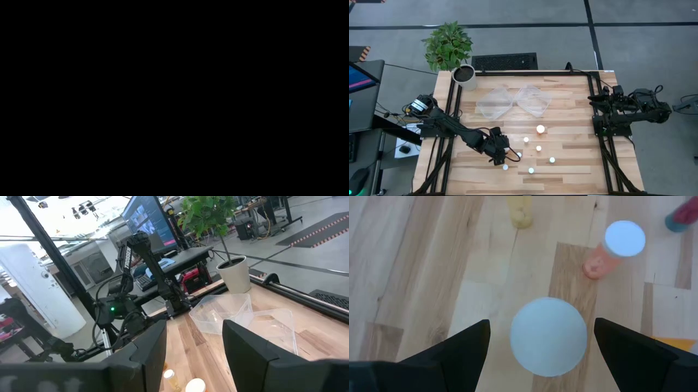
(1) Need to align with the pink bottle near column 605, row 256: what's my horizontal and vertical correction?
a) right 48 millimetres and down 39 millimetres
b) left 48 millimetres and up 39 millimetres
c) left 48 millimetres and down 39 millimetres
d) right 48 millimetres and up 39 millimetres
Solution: d)
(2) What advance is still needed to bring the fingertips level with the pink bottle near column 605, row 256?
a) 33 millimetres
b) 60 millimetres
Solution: a)
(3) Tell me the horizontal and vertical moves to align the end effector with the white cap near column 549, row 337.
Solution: right 4 millimetres and down 1 millimetre
